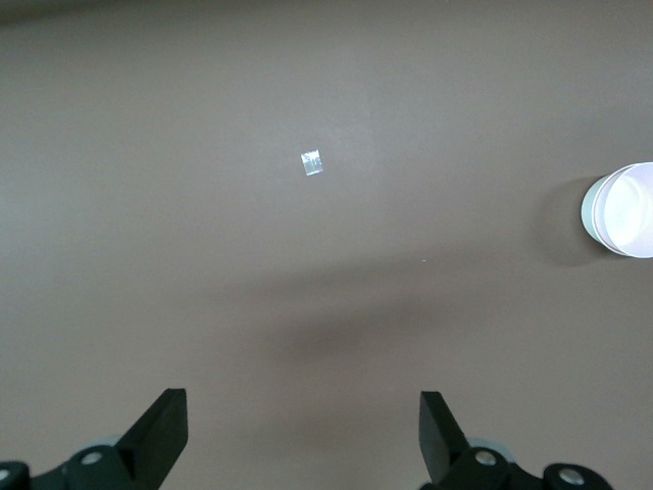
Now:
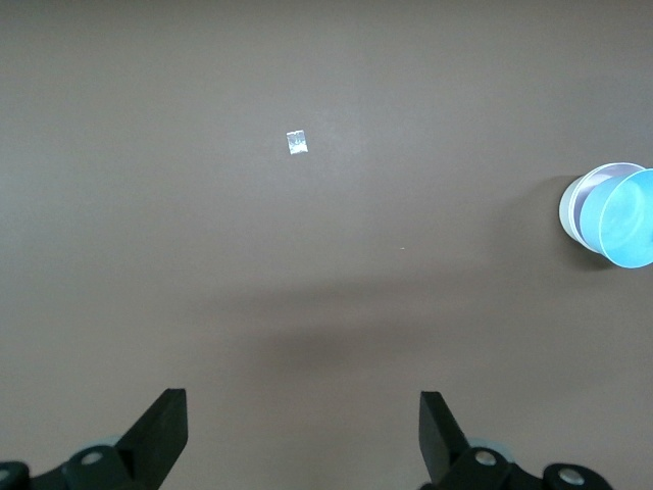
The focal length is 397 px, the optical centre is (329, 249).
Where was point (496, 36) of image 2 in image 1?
[507, 40]
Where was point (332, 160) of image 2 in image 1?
[348, 178]
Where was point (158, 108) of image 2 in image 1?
[173, 139]
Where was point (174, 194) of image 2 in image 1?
[195, 222]
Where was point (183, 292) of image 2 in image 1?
[210, 317]
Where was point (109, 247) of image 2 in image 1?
[136, 278]
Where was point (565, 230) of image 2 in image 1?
[586, 228]
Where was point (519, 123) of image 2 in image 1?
[536, 126]
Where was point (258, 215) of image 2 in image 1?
[279, 237]
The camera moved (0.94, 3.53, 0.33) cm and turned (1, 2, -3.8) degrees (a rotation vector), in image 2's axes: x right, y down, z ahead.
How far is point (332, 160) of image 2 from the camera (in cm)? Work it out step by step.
In image 1: (348, 178)
Lens distortion: small
Without the rotation = (348, 178) rotated by (-1, -2, 3.8) degrees = (339, 186)
Shift in y = 186 - 160 = 26 px
Pixels from centre = 186 - 249 = -63 px
Depth = (focal length * move down - pixels from centre * move ahead) / shift = (397 * 3.53 - (-63) * 0.33) / 26 = (1401.41 - (-20.79)) / 26 = 1422.2 / 26 = 54.7 cm
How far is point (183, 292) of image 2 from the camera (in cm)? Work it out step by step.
In image 1: (210, 317)
Lens distortion: small
Without the rotation = (210, 317) rotated by (-1, -2, 3.8) degrees = (190, 316)
Shift in y = 316 - 292 = 24 px
Pixels from centre = 316 - 249 = 67 px
Depth = (focal length * move down - pixels from centre * move ahead) / shift = (397 * 3.53 - 67 * 0.33) / 24 = (1401.41 - 22.11) / 24 = 1379.3 / 24 = 57.5 cm
